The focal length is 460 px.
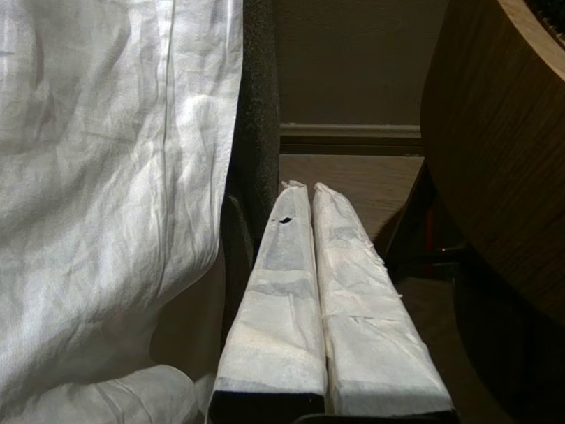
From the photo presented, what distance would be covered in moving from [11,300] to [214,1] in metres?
0.164

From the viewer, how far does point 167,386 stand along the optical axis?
0.225 metres

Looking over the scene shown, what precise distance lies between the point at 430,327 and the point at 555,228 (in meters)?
0.548

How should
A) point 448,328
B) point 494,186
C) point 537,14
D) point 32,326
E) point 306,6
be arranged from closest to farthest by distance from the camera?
point 32,326
point 537,14
point 494,186
point 306,6
point 448,328

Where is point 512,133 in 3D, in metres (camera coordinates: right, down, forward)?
(0.123, -0.042, 0.247)

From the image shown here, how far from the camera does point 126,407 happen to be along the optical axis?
0.619 ft

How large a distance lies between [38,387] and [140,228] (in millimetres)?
72

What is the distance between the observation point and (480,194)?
0.293 meters

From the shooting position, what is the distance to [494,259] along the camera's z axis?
30.7 centimetres

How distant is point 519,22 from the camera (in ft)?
0.740

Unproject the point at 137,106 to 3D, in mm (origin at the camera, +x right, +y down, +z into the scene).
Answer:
(-67, -49, 209)

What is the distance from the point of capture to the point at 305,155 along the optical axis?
92.1 centimetres

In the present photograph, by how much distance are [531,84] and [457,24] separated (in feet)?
0.283

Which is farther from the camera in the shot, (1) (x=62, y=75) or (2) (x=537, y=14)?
(2) (x=537, y=14)

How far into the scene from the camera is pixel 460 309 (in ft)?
2.501

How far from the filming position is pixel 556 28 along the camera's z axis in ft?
0.736

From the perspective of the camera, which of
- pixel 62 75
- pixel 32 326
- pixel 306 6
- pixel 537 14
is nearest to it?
pixel 32 326

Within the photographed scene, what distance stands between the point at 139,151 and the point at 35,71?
5.5cm

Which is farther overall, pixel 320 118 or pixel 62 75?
pixel 320 118

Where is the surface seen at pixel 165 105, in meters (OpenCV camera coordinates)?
(-0.057, -0.052, 0.222)

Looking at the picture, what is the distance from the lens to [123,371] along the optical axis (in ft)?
0.673

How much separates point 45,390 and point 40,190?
0.071 meters

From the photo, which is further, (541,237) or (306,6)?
(306,6)
